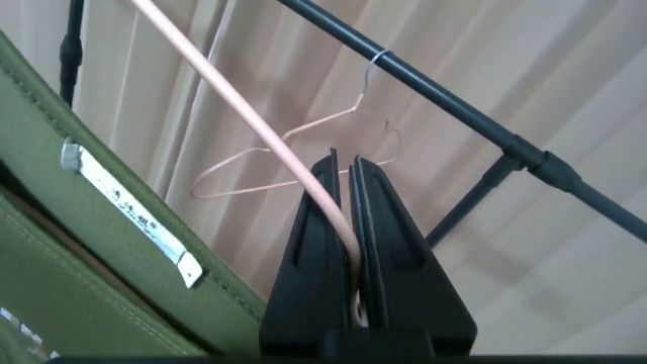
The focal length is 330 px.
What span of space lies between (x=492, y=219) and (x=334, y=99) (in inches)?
18.87

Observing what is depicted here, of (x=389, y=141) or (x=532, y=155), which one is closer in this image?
(x=532, y=155)

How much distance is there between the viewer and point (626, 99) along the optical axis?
589mm

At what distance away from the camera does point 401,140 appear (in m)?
0.76

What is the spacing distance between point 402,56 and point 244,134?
43.7 centimetres

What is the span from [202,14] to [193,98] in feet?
0.69

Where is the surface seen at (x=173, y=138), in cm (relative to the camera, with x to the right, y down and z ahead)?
(-43.0, -13.1, 93.7)

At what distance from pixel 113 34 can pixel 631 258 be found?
135.6 centimetres

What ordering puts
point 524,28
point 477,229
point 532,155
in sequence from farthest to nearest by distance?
point 477,229 > point 524,28 > point 532,155

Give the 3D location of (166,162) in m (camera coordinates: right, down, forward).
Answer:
(-0.478, -0.065, 0.994)

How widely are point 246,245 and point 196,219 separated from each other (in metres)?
0.19

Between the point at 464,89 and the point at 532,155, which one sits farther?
the point at 464,89

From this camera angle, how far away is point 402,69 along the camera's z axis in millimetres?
374

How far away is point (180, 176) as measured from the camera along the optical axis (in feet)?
3.32

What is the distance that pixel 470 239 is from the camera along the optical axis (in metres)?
0.84

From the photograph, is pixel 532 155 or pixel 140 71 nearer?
pixel 532 155

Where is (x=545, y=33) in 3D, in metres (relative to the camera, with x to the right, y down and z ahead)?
(0.387, -0.261, 0.566)

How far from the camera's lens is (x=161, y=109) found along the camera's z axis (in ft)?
2.94

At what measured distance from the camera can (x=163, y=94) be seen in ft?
2.85

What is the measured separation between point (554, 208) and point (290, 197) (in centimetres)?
64.1

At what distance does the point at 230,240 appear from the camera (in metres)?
1.11

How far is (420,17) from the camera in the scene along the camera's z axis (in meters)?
0.61

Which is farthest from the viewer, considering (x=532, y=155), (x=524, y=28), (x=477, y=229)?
(x=477, y=229)
